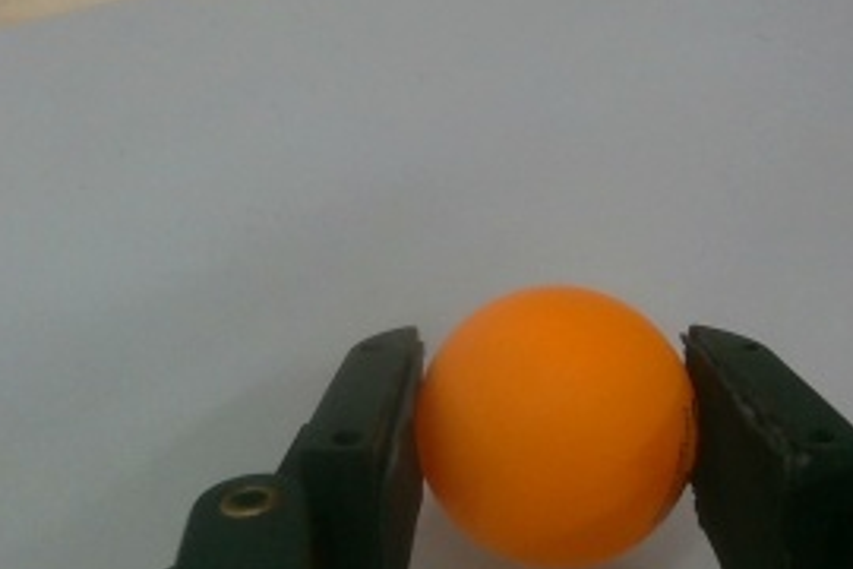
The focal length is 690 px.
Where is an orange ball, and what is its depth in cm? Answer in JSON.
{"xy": [554, 403], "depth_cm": 7.1}
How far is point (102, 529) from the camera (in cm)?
11.6
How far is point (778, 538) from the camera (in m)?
0.07
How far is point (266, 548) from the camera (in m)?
0.06
